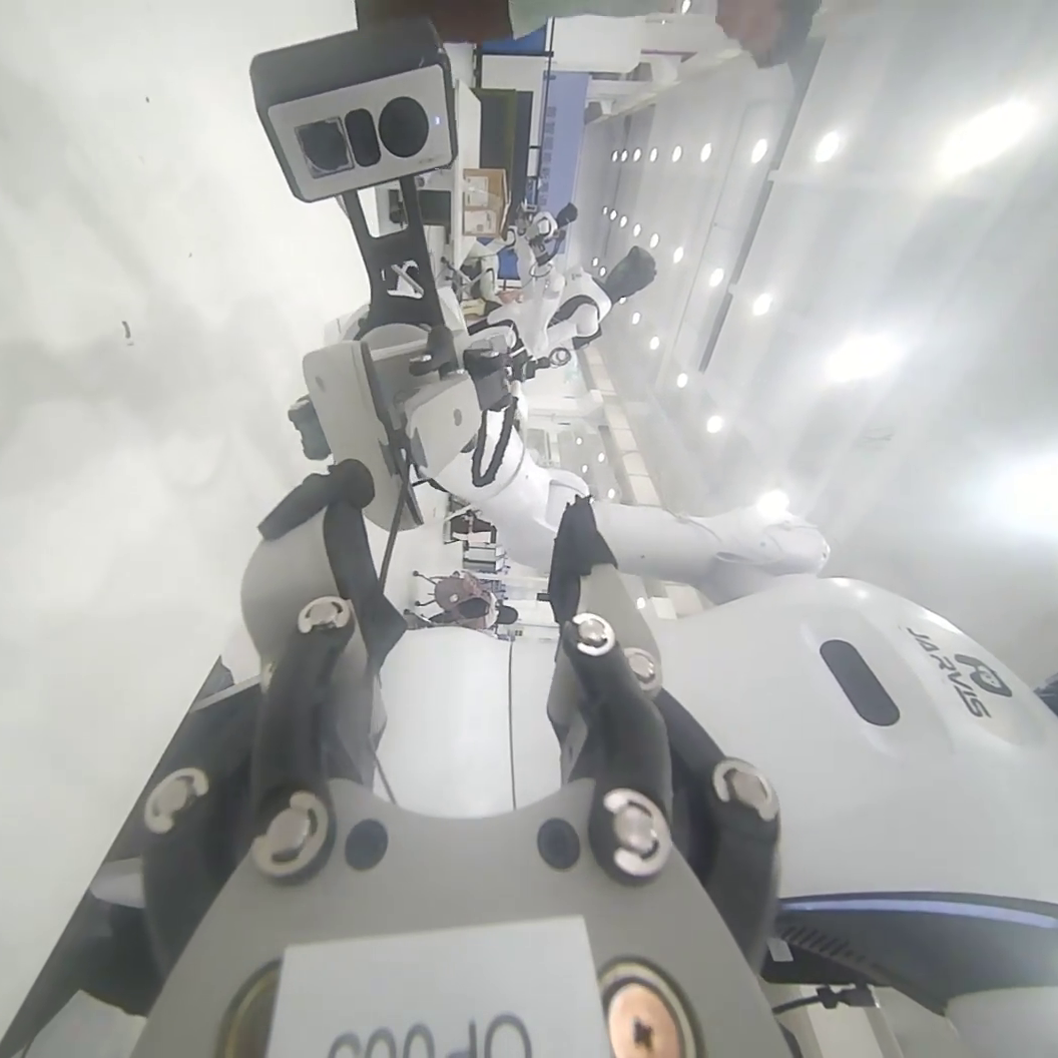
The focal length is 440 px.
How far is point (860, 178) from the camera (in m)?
4.008
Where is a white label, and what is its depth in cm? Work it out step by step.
Pixel: (438, 992)
Edge pixels: (276, 987), (596, 987)
Size in pixels = 596 − 276 = 320 px
Real size ≈ 3.2 cm
Depth = focal length × real size ÷ size in pixels = 440 × 3.2 ÷ 320 = 4.4 cm
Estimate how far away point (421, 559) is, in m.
4.199
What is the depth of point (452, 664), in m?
0.403
